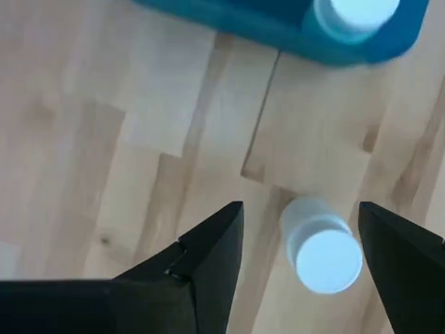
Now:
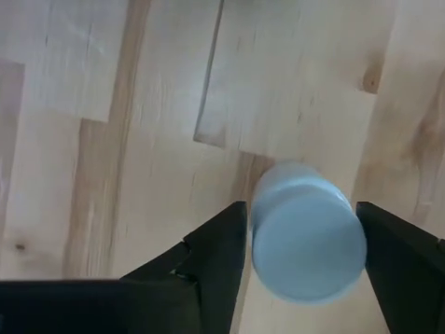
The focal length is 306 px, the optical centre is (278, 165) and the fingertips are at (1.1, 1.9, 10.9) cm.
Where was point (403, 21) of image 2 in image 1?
[394, 105]
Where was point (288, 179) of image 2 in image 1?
[306, 208]
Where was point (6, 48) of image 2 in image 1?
[113, 98]
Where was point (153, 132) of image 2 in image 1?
[212, 167]
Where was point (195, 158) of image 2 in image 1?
[240, 187]
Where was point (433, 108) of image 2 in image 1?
[409, 166]
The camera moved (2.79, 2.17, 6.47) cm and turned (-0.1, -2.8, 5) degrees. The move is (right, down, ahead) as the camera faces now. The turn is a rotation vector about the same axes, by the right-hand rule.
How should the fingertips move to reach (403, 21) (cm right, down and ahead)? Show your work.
Same point in image 1: (394, 105)
Lens distortion: small
With the camera's turn undone = (394, 105) rotated by (0.1, 2.8, -5) degrees = (406, 93)
Disparity in y = 93 - 21 = 72 px
Pixels from centre = 93 - 165 = -72 px
Depth = (focal length × move down - pixels from centre × move ahead) / disparity = (306 × 2.17 - (-72) × 6.47) / 72 = (664.02 - (-465.84)) / 72 = 1129.86 / 72 = 15.7 cm
Right of the camera = (x - centre x) × depth / focal length = (403 - 278) × 15.7 / 306 = 6.4 cm
Down from the camera = (y - centre y) × depth / focal length = (21 - 165) × 15.7 / 306 = -7.4 cm
From the fingertips = (right, down, depth) - fingertips = (6.4, -7.4, 15.7) - (1.1, 1.9, 10.9) = (5.3, -9.3, 4.8) cm
Is that point where the fingertips would close? no
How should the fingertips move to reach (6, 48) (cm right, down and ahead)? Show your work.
Same point in image 1: (113, 98)
Lens distortion: small
With the camera's turn undone = (113, 98) rotated by (0.1, 2.8, -5) degrees = (127, 113)
Disparity in x = 127 - 6 = 121 px
Pixels from centre = 127 - 278 = -151 px
Depth = (focal length × move right - pixels from centre × move ahead) / disparity = (306 × 2.79 - (-151) × 6.47) / 121 = (853.74 - (-976.97)) / 121 = 1830.71 / 121 = 15.1 cm
Right of the camera ≈ -13.6 cm
Down from the camera ≈ -5.9 cm
From the fingertips = (right, down, depth) - fingertips = (-13.6, -5.9, 15.1) - (1.1, 1.9, 10.9) = (-14.7, -7.8, 4.2) cm
Is that point where the fingertips would close? no
